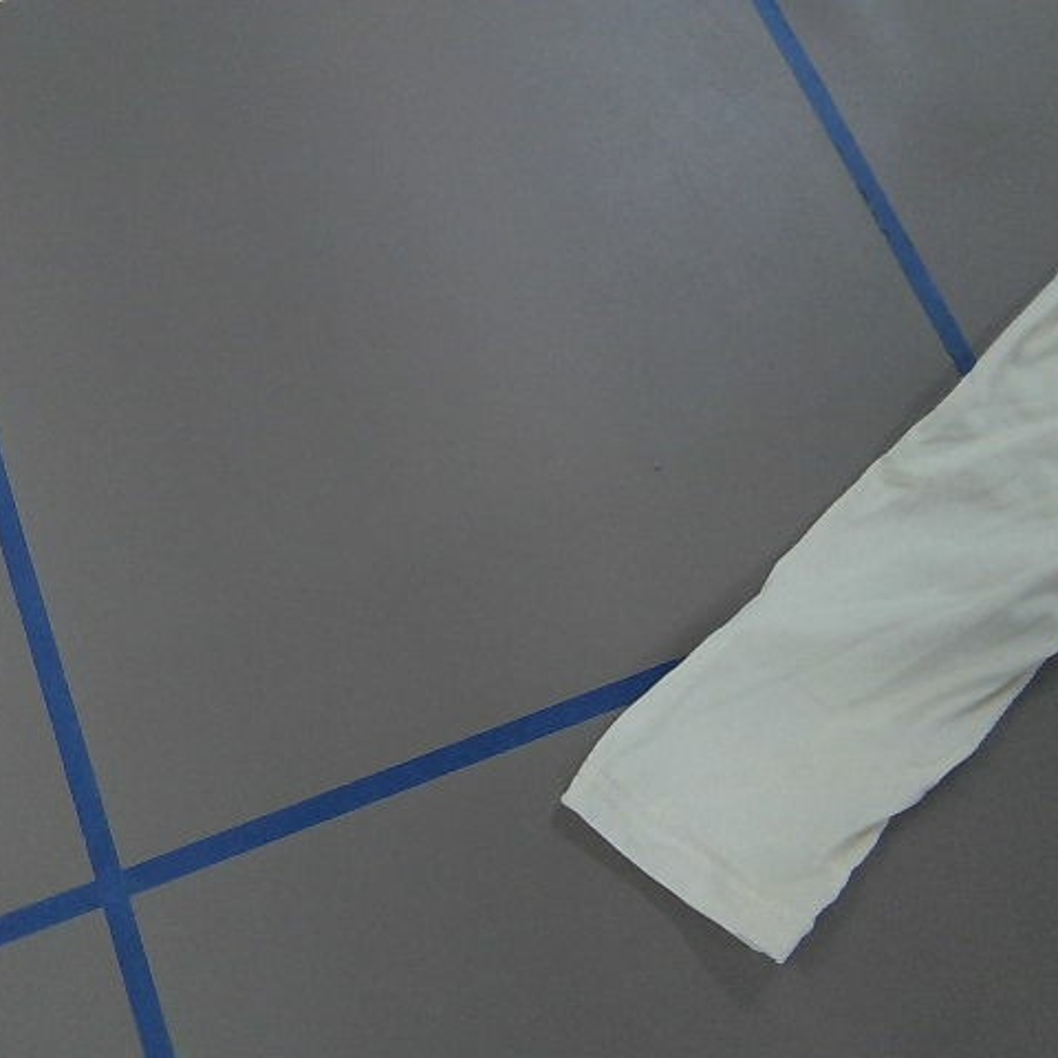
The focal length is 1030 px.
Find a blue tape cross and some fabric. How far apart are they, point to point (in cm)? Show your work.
Blue tape cross: pixel (78, 761), depth ≈ 39.2 cm
Fabric: pixel (748, 783), depth ≈ 38.7 cm
Gap in the image plane ≈ 25.5 cm
Depth gap = 39.2 - 38.7 = 0.5 cm
Straight-line distance = √(gap in the image plane² + depth gap²) = √(25.5² + 0.5²) = 25.5 cm
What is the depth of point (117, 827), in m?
0.386
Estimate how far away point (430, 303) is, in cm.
44.3
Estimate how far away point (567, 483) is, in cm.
42.2
